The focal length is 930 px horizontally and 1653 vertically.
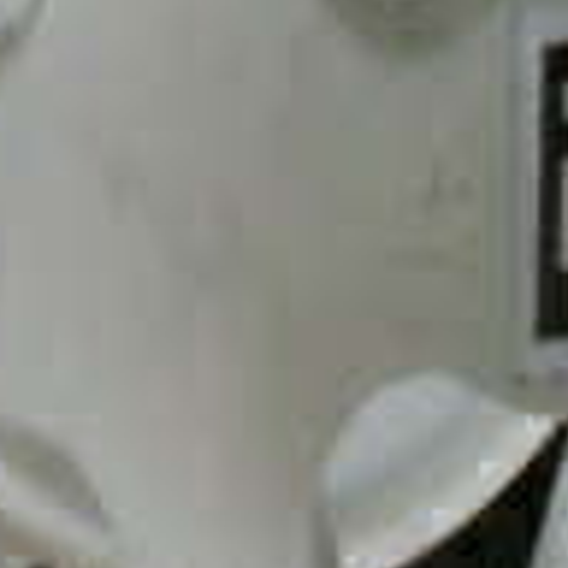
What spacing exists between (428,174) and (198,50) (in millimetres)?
24

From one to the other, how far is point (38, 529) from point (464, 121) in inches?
6.05

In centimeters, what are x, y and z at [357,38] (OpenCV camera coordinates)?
(0.7, -1.3, 8.9)

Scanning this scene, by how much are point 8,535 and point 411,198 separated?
0.15 metres

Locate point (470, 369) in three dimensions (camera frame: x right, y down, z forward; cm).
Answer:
(2.0, 0.5, 10.1)

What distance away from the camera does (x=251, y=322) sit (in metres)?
0.10

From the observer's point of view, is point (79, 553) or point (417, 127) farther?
point (79, 553)

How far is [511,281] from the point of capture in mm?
98

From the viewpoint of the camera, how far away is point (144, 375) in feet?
0.32

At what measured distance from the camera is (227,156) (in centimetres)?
9.2

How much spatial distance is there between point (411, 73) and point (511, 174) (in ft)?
0.04

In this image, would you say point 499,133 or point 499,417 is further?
point 499,417

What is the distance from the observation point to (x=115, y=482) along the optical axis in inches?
4.04

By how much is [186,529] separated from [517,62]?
0.05 metres

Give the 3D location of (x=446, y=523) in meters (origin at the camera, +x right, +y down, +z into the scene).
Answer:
(0.038, 0.032, 0.221)

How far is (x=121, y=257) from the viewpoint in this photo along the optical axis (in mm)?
95

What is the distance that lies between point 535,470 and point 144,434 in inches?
6.29

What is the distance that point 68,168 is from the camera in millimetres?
93

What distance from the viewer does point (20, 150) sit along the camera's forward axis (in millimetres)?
93

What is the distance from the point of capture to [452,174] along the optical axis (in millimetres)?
94

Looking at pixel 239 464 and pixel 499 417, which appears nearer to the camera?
pixel 239 464
